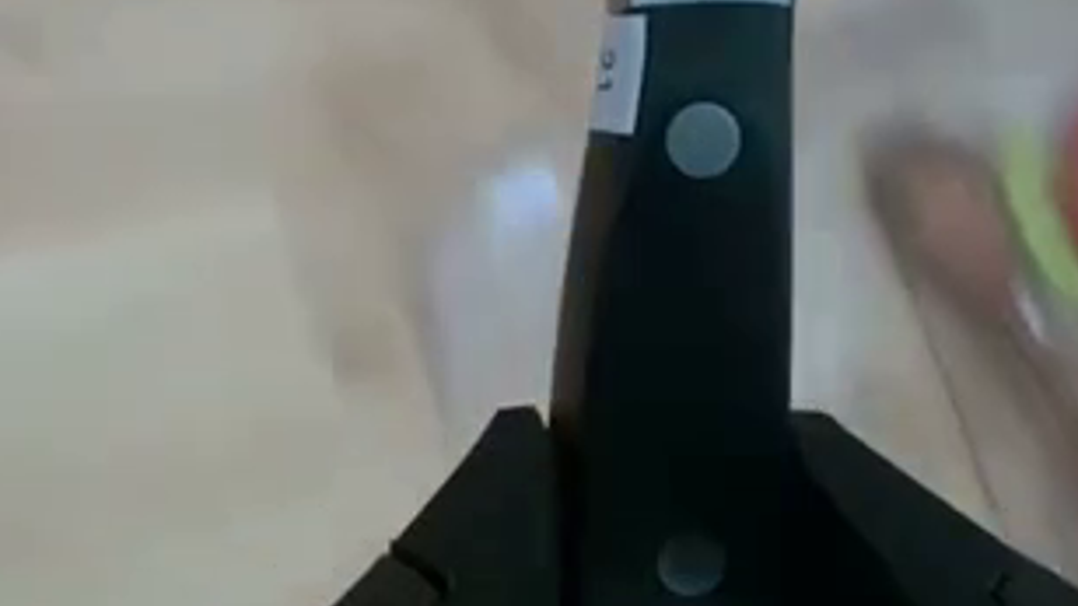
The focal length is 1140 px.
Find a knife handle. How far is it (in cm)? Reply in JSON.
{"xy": [670, 401], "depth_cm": 8.9}
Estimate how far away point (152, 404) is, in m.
0.24
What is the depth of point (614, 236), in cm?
8.8
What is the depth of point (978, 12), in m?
0.41
